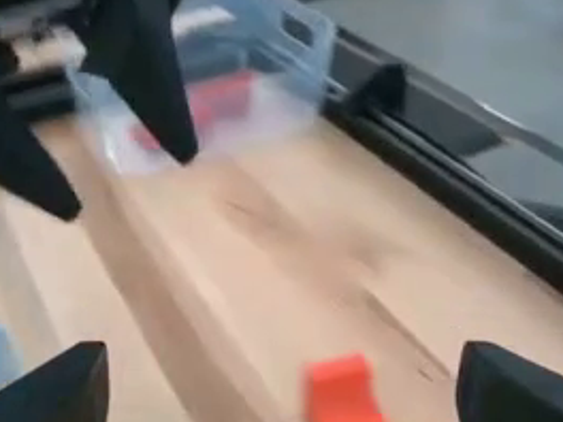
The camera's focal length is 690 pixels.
Checking: how far is the spot at pixel x=561, y=65 from my camera right now?
=> The depth is 2.718 m.
From the viewpoint of this shot, is the spot at pixel x=325, y=331 under 0.5 m away?
=> Yes.
Distance, the spot at pixel x=41, y=406 to the spot at pixel x=500, y=107?
=> That's roughly 2.515 m.
The spot at pixel x=207, y=90 nearer to the lens than the spot at pixel x=523, y=378?
=> No.
Let me know how far beyond the spot at pixel x=468, y=416 the spot at pixel x=500, y=107 sits along the viewing direction.
=> The spot at pixel x=500, y=107 is farther by 2.344 m.
What depth would a depth sensor at the camera report for the spot at pixel x=41, y=406?
=> The camera is 0.078 m from the spot at pixel x=41, y=406.
Distance between the spot at pixel x=325, y=331 and the spot at pixel x=468, y=416 please
=> Just about 0.282 m.
